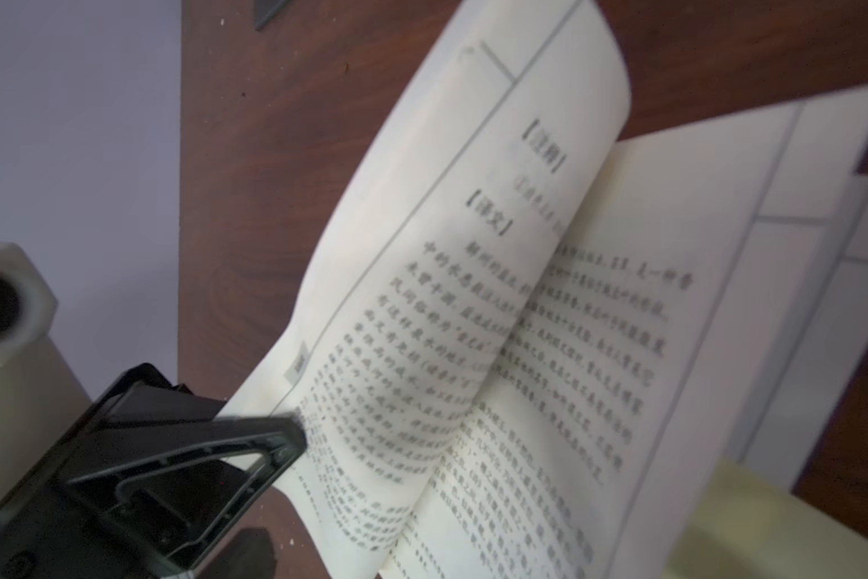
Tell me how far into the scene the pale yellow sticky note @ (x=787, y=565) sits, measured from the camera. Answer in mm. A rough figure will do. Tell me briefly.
Looks like 87 mm.

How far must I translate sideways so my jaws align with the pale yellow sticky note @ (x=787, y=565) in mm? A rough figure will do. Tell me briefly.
88 mm right.

